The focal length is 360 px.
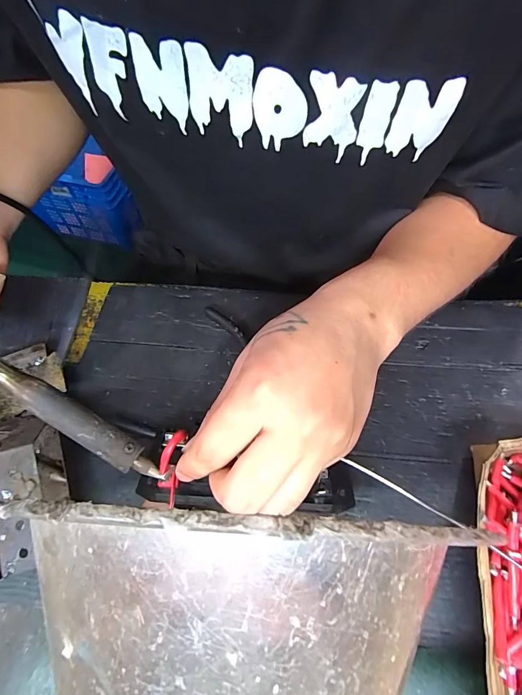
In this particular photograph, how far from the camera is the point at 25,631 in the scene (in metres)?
0.23

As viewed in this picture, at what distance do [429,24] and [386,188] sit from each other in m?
0.11

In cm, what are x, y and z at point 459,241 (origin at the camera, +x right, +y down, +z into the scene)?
(14.6, -7.8, 26.5)

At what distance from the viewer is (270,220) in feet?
1.06

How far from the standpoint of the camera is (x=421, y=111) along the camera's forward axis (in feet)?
0.68

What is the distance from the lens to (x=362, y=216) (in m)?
0.30

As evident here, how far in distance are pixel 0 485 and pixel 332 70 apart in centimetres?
29.3

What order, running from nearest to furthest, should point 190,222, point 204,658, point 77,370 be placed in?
point 204,658 → point 77,370 → point 190,222

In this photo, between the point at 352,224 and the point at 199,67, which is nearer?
the point at 199,67

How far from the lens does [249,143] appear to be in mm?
249

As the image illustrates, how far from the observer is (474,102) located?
0.20 meters

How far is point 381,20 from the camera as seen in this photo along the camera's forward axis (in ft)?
0.55

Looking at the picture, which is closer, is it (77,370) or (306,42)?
(306,42)

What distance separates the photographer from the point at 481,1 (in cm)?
16.2

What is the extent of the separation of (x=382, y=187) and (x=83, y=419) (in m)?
0.26

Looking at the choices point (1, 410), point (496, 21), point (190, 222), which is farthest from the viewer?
point (190, 222)

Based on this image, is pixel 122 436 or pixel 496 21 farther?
pixel 122 436

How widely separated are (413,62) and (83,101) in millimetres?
224

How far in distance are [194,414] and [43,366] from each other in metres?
0.13

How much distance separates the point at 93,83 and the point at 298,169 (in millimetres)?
149

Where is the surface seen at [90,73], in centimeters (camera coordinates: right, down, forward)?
(-11.2, -18.0, 23.4)

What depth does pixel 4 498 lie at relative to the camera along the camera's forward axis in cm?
20.5

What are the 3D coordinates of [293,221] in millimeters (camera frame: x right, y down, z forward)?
(29, -112, 320)
